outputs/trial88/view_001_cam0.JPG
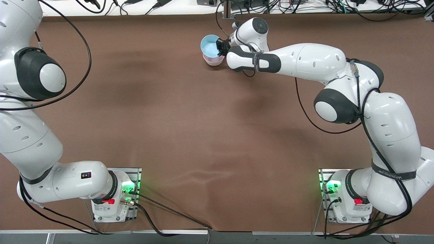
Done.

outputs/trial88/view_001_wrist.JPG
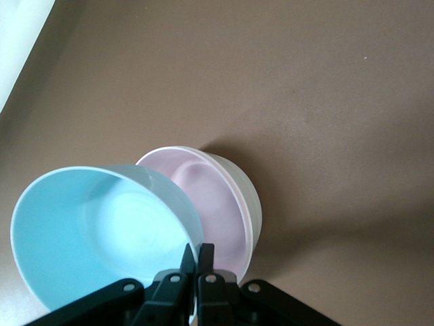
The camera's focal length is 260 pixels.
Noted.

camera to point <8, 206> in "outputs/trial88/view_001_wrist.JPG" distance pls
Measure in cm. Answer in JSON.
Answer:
{"estimate_cm": 49.2}
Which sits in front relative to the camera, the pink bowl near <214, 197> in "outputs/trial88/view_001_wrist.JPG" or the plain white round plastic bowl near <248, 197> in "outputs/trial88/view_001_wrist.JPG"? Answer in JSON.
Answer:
{"estimate": "plain white round plastic bowl"}
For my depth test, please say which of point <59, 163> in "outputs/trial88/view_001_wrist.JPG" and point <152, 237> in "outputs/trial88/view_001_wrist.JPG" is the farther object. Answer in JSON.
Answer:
{"estimate": "point <59, 163> in \"outputs/trial88/view_001_wrist.JPG\""}
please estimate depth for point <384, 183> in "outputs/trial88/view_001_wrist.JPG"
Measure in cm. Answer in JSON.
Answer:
{"estimate_cm": 17.0}
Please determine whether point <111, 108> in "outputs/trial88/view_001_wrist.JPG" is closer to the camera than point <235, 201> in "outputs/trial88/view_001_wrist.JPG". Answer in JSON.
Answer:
{"estimate": false}
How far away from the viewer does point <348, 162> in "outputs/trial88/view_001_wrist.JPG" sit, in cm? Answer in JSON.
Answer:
{"estimate_cm": 18.0}
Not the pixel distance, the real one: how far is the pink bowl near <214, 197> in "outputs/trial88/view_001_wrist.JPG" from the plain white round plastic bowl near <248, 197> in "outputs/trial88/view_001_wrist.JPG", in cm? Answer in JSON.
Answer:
{"estimate_cm": 4.8}
